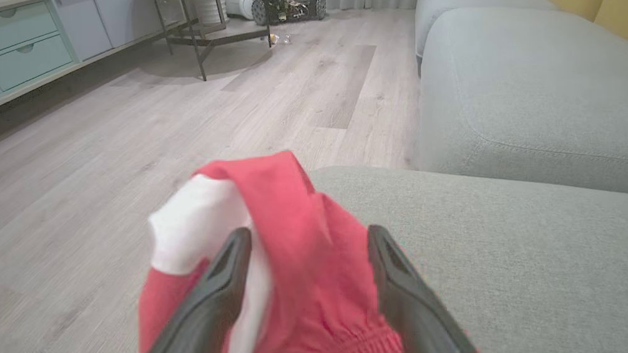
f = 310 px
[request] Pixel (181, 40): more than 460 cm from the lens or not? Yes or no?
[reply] No
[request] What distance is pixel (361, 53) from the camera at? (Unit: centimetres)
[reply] It's 205 cm away.
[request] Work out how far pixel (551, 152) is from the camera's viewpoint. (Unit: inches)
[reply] Estimated at 18 in.
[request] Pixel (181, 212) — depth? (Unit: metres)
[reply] Looks like 0.10 m.
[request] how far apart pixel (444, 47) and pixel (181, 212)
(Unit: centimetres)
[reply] About 102 cm, straight-line.
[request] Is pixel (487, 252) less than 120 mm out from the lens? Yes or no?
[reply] No
